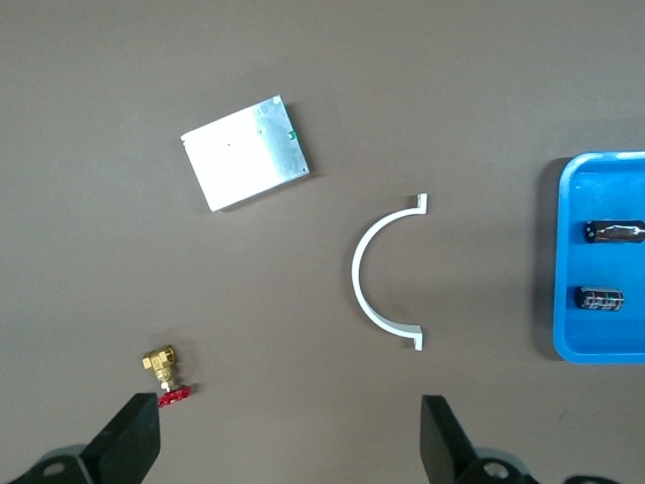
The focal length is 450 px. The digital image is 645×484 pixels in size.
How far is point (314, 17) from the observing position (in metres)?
0.557

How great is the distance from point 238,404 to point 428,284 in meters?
0.306

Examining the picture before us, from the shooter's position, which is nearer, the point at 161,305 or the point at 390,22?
the point at 390,22

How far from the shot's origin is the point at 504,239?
1.897ft

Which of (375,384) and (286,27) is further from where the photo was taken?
(375,384)

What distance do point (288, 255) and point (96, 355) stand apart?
0.303 metres

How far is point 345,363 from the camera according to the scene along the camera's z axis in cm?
59.9

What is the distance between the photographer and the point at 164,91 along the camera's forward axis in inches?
22.44

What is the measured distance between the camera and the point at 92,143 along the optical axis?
578 millimetres

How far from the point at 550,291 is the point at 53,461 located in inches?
23.67

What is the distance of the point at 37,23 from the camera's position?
1.854 ft

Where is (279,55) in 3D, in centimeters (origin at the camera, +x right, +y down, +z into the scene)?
(-5.4, -23.4, 56.2)

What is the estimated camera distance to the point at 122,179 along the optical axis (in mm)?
582

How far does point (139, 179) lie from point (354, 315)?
0.335 metres

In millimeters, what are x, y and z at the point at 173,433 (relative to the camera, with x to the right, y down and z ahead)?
(-211, 270, 616)

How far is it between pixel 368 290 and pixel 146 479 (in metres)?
0.420

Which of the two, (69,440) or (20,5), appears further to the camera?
(69,440)

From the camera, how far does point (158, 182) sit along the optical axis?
581 millimetres

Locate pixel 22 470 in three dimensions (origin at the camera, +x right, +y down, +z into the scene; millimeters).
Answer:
(-434, 331, 627)

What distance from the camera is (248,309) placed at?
596mm

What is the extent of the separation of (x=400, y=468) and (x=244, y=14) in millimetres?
637
